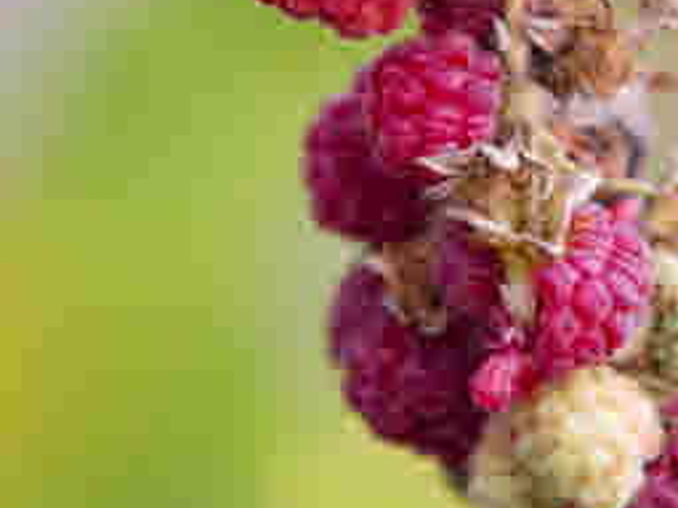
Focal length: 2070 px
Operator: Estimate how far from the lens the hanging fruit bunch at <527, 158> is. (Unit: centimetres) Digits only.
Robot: 21.1
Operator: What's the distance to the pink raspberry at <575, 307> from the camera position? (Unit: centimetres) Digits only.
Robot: 20.9
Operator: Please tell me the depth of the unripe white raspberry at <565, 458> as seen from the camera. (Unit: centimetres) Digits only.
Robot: 21.2
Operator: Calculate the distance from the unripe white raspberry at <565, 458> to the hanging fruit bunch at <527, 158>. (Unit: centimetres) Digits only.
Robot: 3.1
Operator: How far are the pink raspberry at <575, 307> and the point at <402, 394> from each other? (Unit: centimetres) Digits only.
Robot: 2.9
